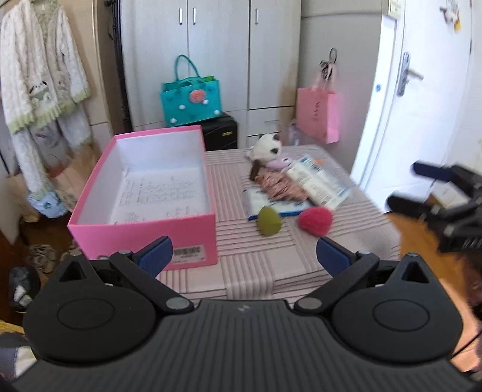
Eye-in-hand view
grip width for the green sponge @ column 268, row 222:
0.05 meters
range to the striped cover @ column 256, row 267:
0.33 meters
